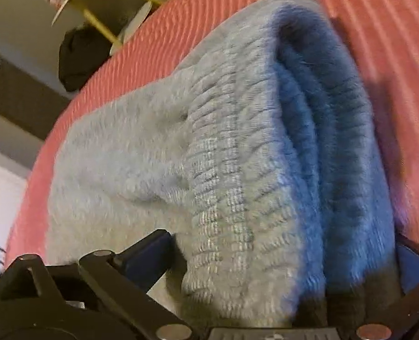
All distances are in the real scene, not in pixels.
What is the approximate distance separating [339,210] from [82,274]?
0.277 feet

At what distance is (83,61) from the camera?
219.9cm

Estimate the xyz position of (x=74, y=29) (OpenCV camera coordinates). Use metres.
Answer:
(-1.041, -1.008, 2.236)

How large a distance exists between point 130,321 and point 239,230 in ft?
0.144

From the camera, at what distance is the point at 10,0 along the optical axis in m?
2.179

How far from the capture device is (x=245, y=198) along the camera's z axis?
99mm

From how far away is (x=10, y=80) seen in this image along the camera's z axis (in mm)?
2837

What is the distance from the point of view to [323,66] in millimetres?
124

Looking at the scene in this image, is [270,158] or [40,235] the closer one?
[270,158]

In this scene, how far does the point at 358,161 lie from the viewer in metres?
0.114

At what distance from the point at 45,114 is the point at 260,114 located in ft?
11.385

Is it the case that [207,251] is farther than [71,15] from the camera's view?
No

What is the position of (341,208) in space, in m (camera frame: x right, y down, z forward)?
(0.045, 0.014, 0.110)

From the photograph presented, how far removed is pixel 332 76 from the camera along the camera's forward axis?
124 mm

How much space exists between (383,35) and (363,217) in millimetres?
133

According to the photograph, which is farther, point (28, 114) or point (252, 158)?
point (28, 114)

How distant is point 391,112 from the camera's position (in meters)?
0.151
